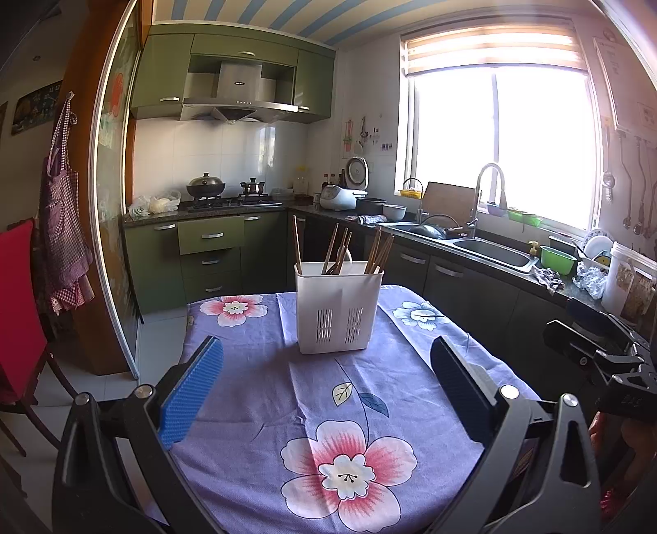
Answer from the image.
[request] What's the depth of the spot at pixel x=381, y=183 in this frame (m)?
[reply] 1.852
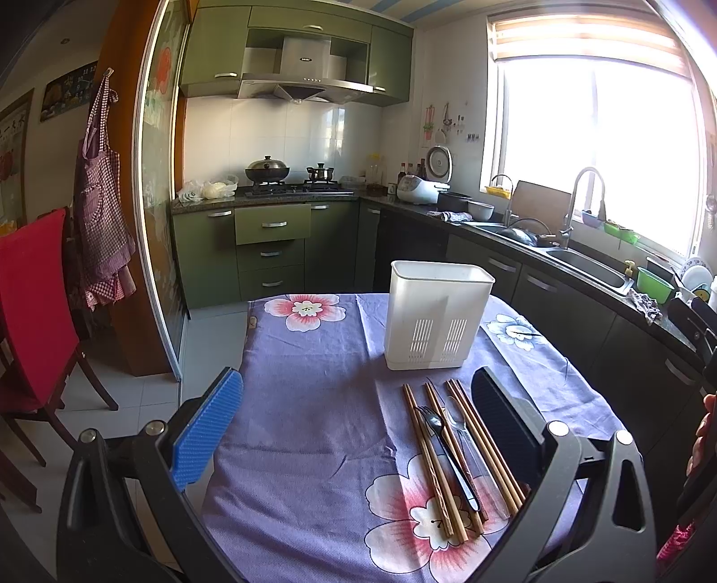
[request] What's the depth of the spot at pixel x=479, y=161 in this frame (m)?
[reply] 1.533
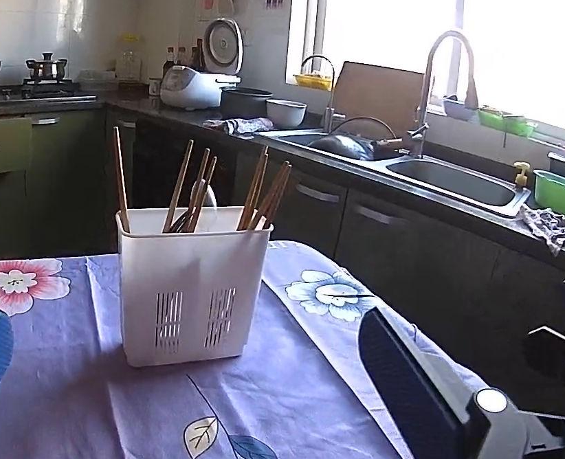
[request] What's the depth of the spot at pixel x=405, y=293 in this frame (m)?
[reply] 0.973
